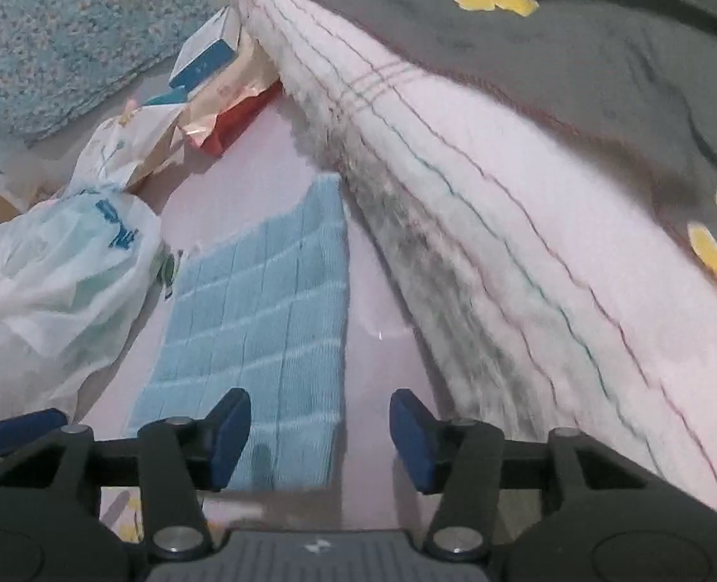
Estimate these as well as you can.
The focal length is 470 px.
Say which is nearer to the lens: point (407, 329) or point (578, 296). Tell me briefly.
I'd say point (578, 296).
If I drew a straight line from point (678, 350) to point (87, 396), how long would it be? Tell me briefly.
That's roughly 34.7cm.
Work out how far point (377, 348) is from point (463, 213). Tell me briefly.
It's about 6.9cm.
